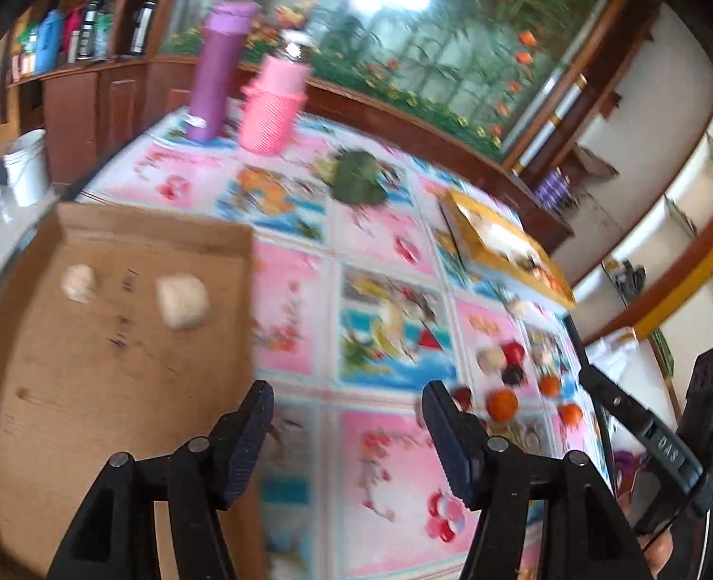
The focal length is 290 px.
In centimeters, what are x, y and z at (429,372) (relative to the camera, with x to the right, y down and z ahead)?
(6.8, 7.6, 25.9)

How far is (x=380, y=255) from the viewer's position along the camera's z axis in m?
0.334

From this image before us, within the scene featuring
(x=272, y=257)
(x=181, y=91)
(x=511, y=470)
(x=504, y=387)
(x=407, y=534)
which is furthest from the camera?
(x=181, y=91)

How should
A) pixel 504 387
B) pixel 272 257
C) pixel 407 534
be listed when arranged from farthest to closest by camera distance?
pixel 504 387 → pixel 272 257 → pixel 407 534

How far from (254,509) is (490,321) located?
1.111 feet

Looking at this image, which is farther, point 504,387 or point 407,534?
point 504,387

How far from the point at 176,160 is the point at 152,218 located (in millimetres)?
165

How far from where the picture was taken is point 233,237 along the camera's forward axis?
22.7 cm

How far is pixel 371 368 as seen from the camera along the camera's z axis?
23.6 cm

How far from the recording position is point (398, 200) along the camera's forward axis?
0.451m

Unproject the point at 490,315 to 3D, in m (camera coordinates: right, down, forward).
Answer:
(0.177, 0.032, 0.360)

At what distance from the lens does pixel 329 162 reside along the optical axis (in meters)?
0.370

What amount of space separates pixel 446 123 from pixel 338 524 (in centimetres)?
147.1

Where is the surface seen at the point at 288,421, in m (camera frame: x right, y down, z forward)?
(-0.046, 0.088, 0.180)

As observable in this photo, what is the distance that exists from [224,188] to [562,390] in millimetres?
531

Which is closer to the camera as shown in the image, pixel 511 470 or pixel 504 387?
pixel 511 470

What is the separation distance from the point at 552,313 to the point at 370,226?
39.2cm

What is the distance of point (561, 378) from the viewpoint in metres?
0.357

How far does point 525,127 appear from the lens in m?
1.157

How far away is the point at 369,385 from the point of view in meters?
0.225

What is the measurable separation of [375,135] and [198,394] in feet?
4.151

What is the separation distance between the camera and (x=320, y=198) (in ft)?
1.191

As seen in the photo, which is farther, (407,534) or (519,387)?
(519,387)
